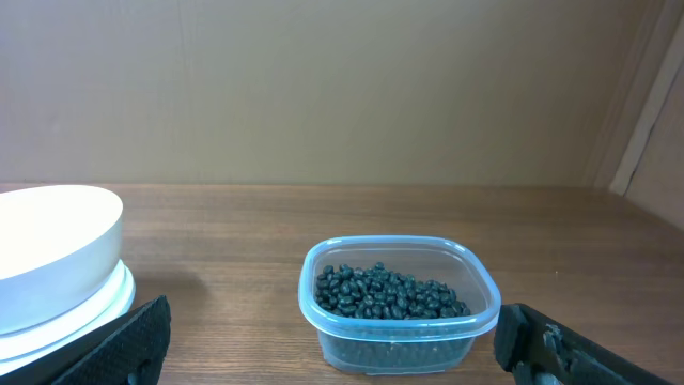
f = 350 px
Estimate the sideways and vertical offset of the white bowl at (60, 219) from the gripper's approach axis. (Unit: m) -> It's 0.296 m left and 0.106 m down in the gripper's frame.
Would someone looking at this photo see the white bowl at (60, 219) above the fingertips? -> Yes.
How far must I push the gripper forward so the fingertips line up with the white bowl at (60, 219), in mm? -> Close to 244 mm.
